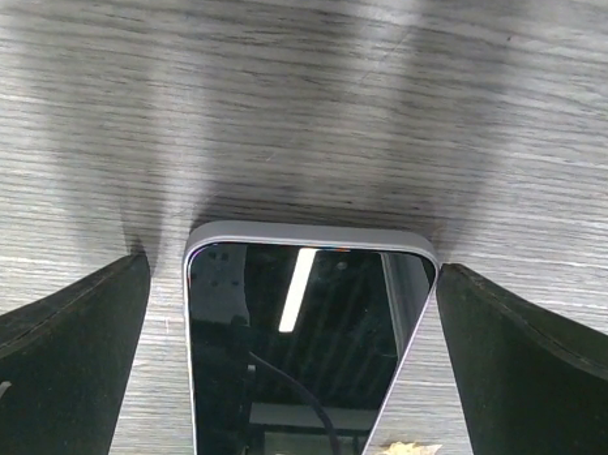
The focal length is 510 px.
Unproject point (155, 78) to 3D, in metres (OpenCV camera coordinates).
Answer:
(-0.033, -0.034, 0.114)

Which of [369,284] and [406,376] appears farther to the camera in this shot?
[406,376]

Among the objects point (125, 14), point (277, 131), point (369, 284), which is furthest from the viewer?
point (369, 284)

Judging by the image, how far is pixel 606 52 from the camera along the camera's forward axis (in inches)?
4.57

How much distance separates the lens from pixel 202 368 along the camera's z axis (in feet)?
0.557

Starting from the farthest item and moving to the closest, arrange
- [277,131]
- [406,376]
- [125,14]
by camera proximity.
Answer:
1. [406,376]
2. [277,131]
3. [125,14]

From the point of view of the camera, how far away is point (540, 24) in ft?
0.363

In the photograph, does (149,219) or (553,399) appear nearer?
(553,399)

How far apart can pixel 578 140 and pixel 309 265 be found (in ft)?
0.255

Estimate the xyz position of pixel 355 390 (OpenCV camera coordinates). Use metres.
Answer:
(0.018, 0.058, 0.184)

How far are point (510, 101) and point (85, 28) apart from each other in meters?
0.099

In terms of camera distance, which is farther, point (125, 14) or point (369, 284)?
point (369, 284)

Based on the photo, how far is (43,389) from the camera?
9.0 cm

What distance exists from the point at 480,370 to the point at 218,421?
4.46 inches

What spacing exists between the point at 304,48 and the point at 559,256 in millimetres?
105

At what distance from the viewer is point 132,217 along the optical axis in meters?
0.140

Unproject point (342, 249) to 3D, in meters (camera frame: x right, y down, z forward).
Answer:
(0.010, 0.006, 0.139)

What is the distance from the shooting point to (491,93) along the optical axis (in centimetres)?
12.1

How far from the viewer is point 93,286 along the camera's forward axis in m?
0.115

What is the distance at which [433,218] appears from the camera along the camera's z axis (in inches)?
5.74

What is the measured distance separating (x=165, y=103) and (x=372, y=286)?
7.6 centimetres

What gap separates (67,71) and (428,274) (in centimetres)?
10.7

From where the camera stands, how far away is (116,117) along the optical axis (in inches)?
4.71
